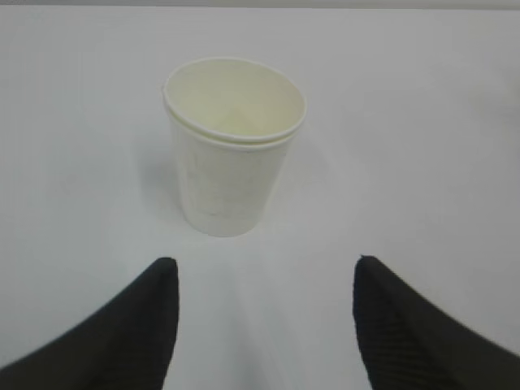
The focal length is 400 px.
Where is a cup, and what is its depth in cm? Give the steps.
Location: (236, 111)
Endpoints: (227, 58), (255, 224)
Size in the image = sqrt((255 - 227)^2 + (224 - 58)^2) = 168 px
Actual size ≈ 9.9 cm
Depth = focal length * actual size / size in the image = 400 * 9.9 / 168 = 23.6 cm
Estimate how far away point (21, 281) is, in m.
0.203
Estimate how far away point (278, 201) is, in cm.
26.8
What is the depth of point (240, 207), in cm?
22.1
